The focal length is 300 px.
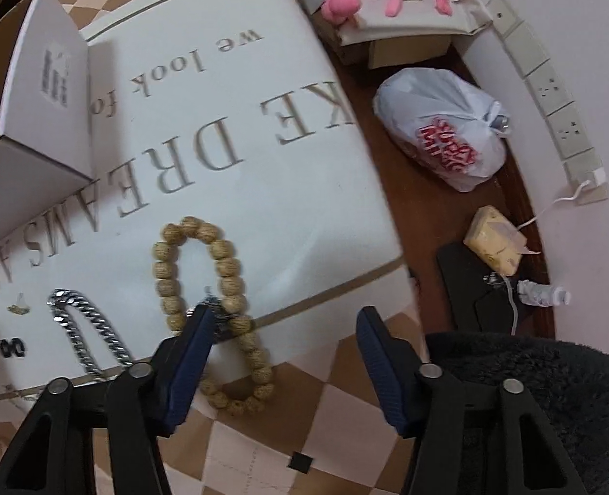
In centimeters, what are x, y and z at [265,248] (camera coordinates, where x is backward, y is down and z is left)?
(-13.6, 0.0, 1.8)

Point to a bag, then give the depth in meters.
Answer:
(446,139), 0.434 meters

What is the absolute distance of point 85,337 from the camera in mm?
127

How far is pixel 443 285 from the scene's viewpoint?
600 mm

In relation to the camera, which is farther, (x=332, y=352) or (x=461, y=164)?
(x=461, y=164)

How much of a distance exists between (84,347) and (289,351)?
0.116 meters

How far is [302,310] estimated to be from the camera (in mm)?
136

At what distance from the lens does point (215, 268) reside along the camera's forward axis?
134 mm

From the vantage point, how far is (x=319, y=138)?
0.462 feet

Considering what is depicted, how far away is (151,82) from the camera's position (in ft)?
0.450

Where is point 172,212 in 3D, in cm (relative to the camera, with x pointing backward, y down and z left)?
(-13.4, -1.7, 6.4)

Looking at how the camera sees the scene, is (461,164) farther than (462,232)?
No

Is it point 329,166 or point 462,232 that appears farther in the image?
point 462,232

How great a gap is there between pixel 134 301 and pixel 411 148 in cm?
52.9

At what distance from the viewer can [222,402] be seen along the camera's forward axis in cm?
12.6

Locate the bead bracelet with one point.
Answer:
(231, 286)

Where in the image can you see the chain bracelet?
[93, 332]

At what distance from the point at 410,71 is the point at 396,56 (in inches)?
1.69

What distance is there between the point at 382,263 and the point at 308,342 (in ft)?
0.167

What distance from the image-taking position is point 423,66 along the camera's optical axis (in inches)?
22.52
